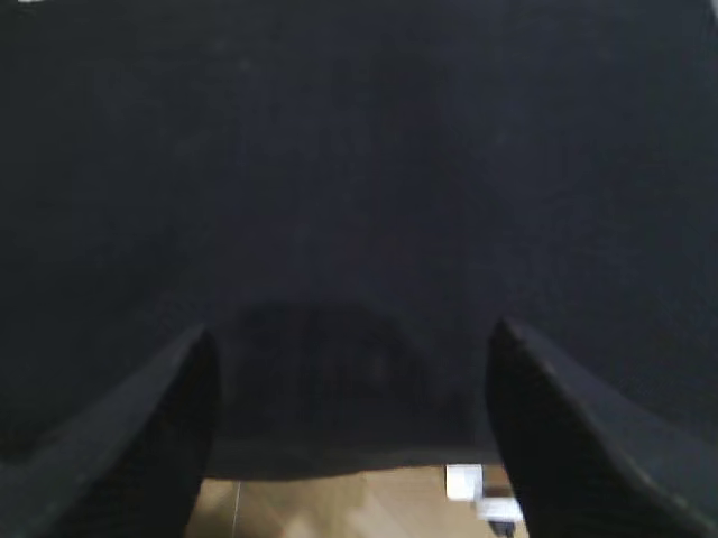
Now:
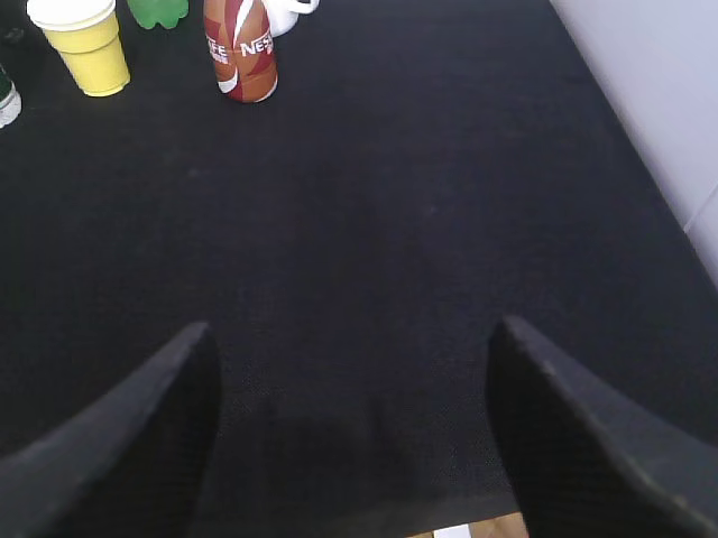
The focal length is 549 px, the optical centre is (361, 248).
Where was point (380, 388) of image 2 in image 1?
[423, 333]
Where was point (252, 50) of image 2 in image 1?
out of view
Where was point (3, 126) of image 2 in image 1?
out of view
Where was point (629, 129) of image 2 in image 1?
out of view
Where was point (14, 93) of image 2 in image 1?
out of view
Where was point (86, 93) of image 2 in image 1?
out of view
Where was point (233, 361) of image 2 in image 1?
[276, 286]
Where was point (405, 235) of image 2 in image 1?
[469, 171]
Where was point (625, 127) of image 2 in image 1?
out of view
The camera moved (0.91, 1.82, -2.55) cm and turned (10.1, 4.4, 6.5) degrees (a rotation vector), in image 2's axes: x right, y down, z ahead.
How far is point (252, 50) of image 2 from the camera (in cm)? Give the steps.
Match in image 1: out of view, so can't triangulate
Depth by eye ≈ 45.8 cm
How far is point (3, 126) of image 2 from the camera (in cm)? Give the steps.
Match in image 1: out of view, so can't triangulate
Depth by eye ≈ 48.3 cm
